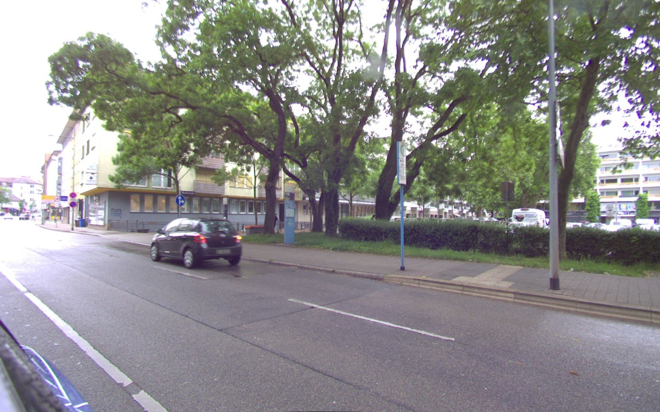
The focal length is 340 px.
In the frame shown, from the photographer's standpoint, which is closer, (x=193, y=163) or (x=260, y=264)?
(x=260, y=264)

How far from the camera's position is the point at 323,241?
15912mm

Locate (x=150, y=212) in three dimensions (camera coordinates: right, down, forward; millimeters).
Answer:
(-17851, 730, 35034)

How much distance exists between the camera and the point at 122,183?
27876 mm

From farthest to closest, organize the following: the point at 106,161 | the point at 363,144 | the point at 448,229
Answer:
1. the point at 106,161
2. the point at 363,144
3. the point at 448,229

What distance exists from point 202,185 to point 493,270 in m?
34.0

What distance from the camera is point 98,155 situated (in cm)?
3063

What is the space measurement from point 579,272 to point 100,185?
34.6 meters

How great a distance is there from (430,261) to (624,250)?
19.3 ft

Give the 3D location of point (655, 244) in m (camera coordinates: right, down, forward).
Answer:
(9.67, 1.14, 10.02)

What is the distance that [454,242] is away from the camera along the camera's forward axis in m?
13.8

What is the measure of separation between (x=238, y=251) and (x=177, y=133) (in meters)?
17.3

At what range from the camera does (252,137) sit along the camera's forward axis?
74.1ft

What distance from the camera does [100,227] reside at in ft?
113

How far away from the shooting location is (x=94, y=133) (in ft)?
108

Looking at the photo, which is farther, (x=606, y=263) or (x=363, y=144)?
(x=363, y=144)

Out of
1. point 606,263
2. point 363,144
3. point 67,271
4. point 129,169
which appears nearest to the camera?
point 67,271

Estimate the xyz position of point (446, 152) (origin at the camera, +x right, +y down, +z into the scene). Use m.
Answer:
(7.49, -3.11, 21.08)

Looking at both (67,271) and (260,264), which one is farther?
(260,264)

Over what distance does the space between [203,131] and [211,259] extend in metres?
16.9

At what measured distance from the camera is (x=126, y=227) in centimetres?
2905

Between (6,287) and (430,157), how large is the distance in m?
19.8

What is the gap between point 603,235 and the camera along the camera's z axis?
10941 millimetres
